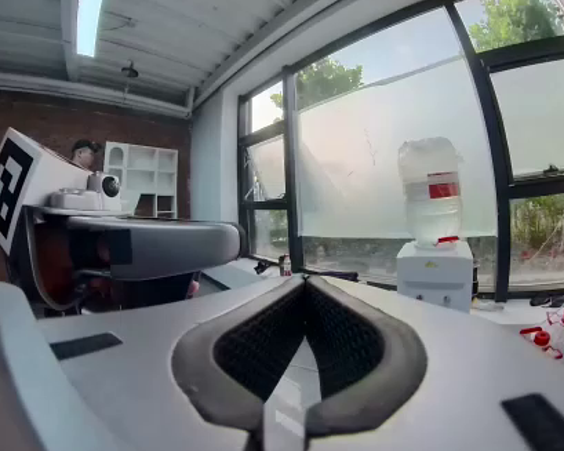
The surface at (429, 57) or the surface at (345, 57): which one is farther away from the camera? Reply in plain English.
The more distant is the surface at (345, 57).
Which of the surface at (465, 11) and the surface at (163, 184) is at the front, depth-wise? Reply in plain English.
The surface at (465, 11) is nearer.
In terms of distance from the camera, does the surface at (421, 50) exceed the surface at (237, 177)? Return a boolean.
false
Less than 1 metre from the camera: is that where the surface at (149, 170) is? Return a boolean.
false
